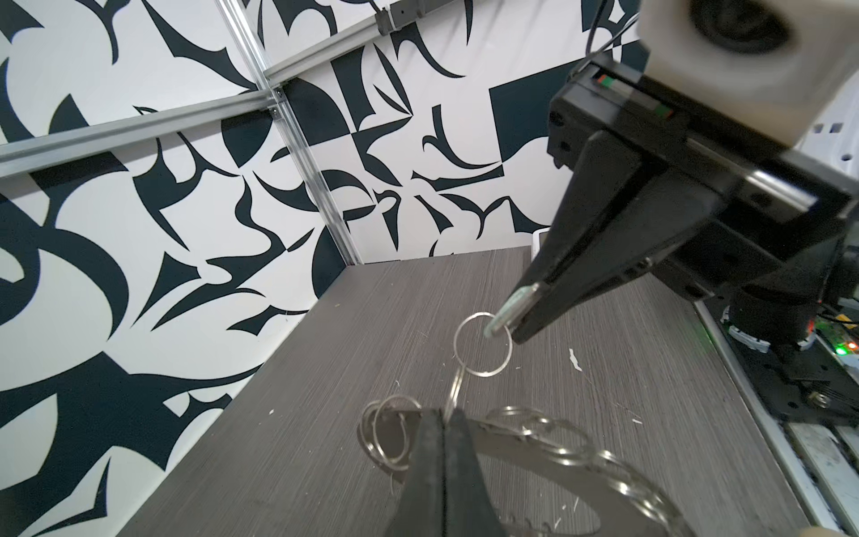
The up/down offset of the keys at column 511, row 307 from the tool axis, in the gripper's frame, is 1.8 centimetres up.
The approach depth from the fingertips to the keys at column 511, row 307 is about 3.6 centimetres.
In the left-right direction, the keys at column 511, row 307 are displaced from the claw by 2.9 centimetres to the right.
